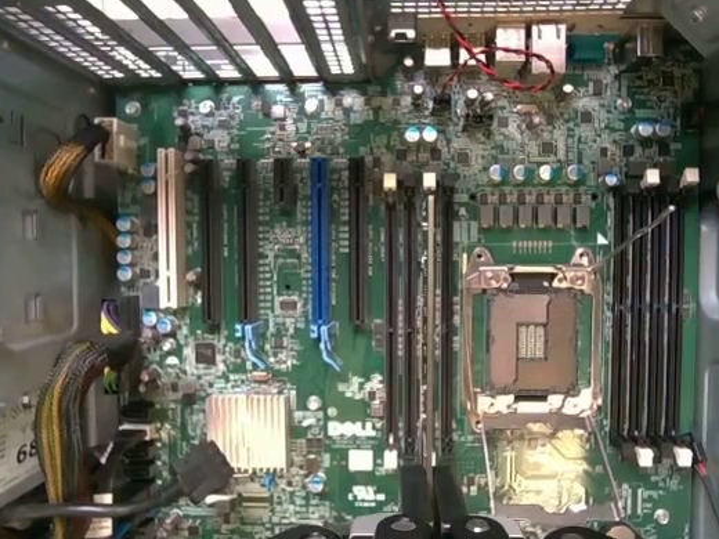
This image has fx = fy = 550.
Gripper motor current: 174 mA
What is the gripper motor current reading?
174 mA

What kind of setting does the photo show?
The inside of a computer case

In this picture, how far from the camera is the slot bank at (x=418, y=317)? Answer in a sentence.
From the look of it, the slot bank at (x=418, y=317) is 30.1 centimetres from the camera.

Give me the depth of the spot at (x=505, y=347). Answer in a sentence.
The image puts the spot at (x=505, y=347) at a depth of 29.7 centimetres.

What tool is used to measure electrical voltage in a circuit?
A multimeter or voltmeter

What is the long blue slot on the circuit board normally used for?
Plugging in an expansion card

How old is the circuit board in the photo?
I can't tell its age from the photo.

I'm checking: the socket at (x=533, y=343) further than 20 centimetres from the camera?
Yes.

